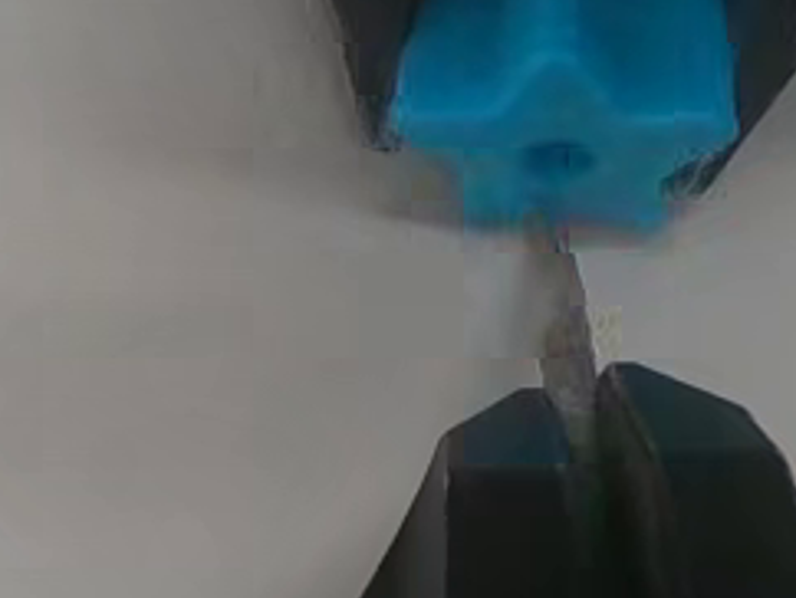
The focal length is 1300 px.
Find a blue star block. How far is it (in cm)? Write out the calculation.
Position in the image: (570, 57)
Endpoints: (420, 16), (725, 29)
Apparent size = √((725 − 420)² + (29 − 16)²) = 305 px
Real size ≈ 2.9 cm
Depth = focal length × real size ÷ apparent size = 1300 × 2.9 ÷ 305 = 12.4 cm
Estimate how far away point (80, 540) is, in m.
0.120
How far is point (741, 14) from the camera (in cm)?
12.4
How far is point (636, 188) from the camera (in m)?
0.130
